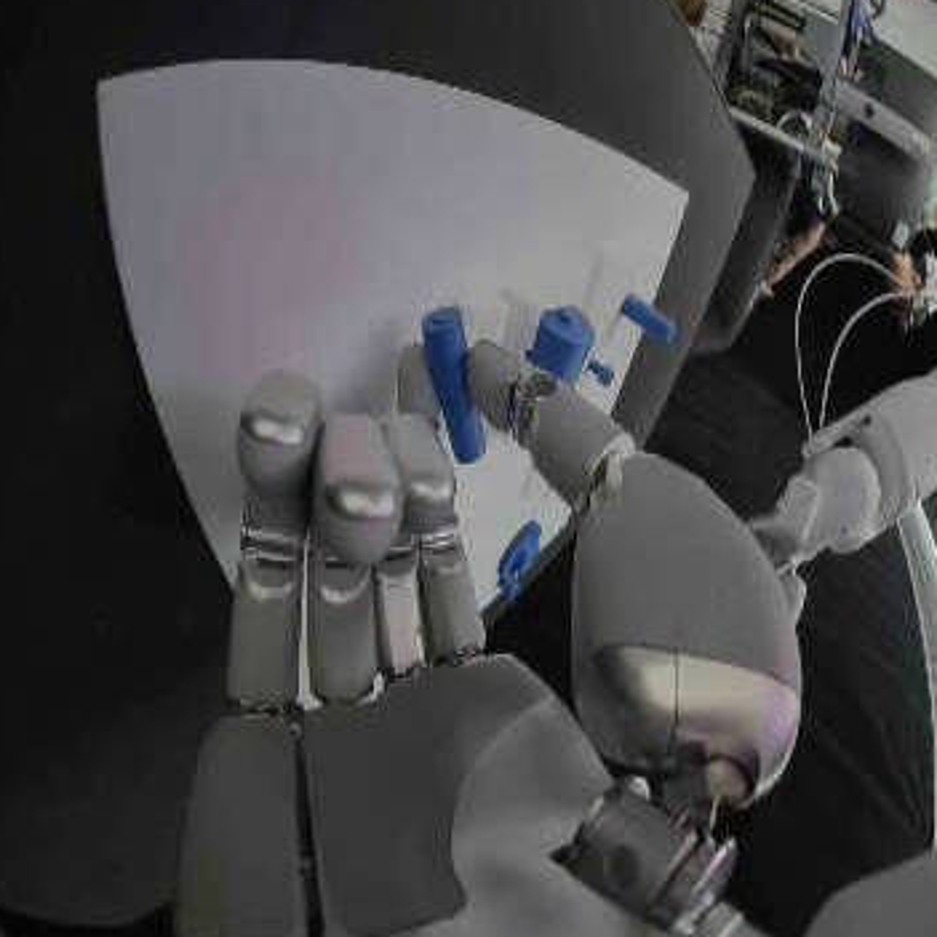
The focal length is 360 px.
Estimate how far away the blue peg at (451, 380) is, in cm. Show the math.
Physical span ≈ 5.9 cm
Edges: (438, 308), (467, 463)
Span in the image = √((467 - 438)² + (463 - 308)²) = 158 px
Depth = focal length · physical span / span in the image = 360 · 5.9 / 158 = 13.4 cm
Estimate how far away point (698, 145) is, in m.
0.24
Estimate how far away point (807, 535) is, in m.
0.31
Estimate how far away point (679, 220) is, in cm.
28.2
